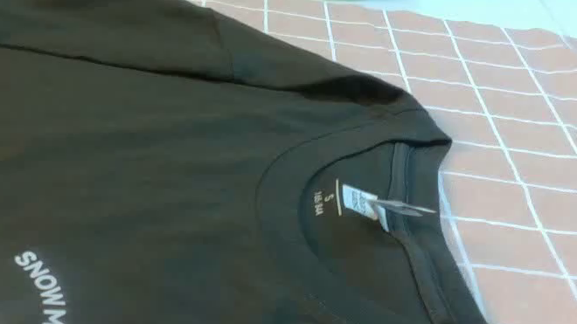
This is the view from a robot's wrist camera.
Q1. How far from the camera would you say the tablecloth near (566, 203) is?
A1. The depth is 461 millimetres.

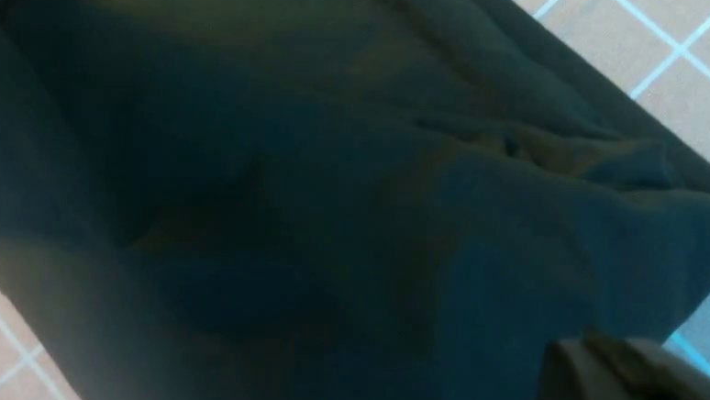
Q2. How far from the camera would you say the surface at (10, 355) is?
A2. The depth is 350 millimetres.

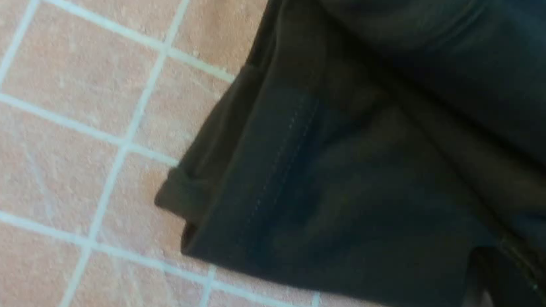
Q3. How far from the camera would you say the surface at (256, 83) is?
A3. The depth is 237 millimetres.

